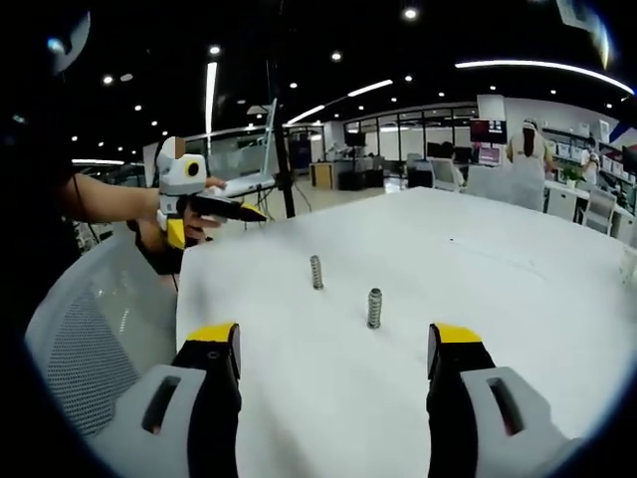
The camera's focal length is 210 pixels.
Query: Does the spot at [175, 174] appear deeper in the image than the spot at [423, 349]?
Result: yep
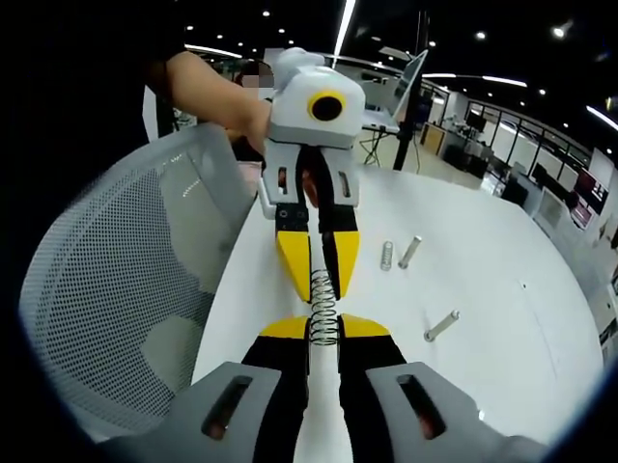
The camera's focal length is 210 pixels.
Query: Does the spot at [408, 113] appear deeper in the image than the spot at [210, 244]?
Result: yep
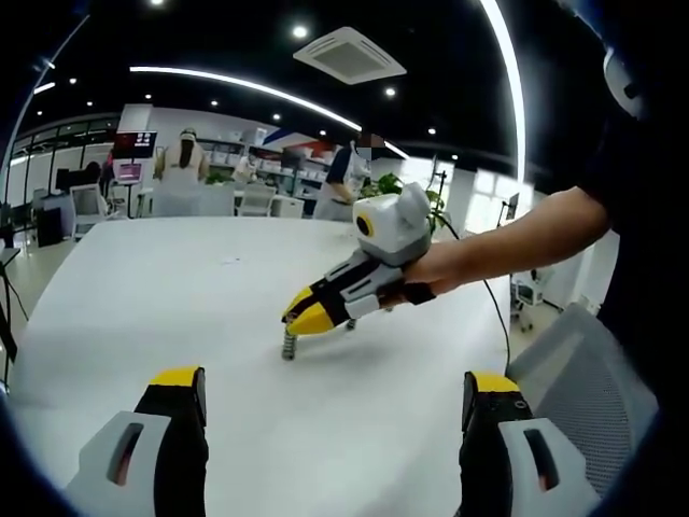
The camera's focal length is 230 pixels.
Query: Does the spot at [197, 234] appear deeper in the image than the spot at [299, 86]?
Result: nope
